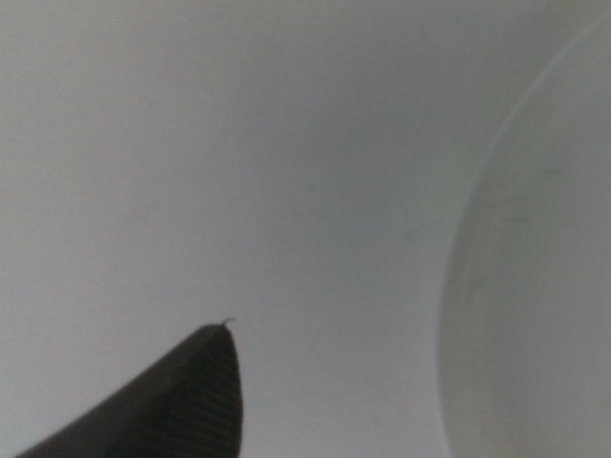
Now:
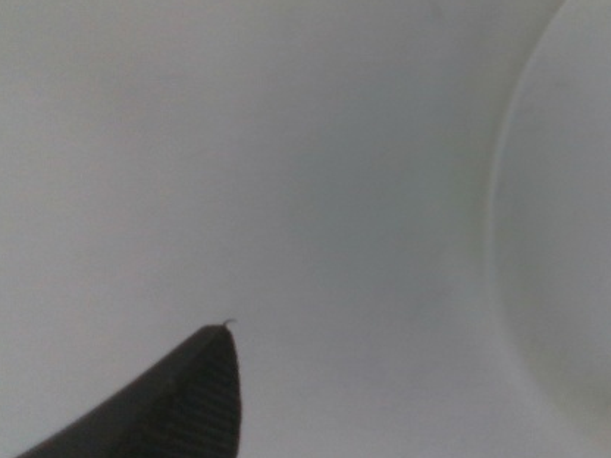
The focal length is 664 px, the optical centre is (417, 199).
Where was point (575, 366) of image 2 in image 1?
out of view
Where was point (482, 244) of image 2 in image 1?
out of view
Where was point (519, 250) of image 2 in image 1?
out of view
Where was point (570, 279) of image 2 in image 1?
out of view
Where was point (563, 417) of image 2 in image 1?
out of view
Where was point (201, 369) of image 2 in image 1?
on the gripper
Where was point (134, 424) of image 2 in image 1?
on the gripper
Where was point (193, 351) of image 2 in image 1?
on the gripper
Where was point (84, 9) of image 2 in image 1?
out of view
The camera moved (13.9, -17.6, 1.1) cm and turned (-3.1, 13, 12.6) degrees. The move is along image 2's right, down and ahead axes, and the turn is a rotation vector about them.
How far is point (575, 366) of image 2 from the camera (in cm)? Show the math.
In image 1: out of view, so can't triangulate
Estimated depth ≈ 20.4 cm
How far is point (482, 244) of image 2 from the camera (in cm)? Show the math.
In image 1: out of view, so can't triangulate
Estimated depth ≈ 19.0 cm
